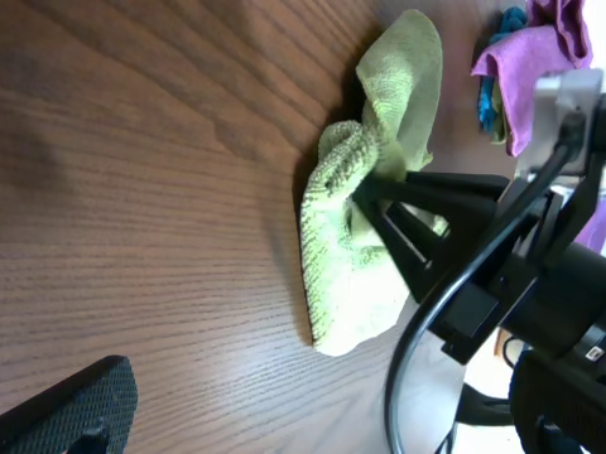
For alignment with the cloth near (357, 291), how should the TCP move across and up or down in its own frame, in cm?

2.9 right / 8.8 down

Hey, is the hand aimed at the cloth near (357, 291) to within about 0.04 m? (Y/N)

N

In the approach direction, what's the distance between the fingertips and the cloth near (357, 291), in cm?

15.9

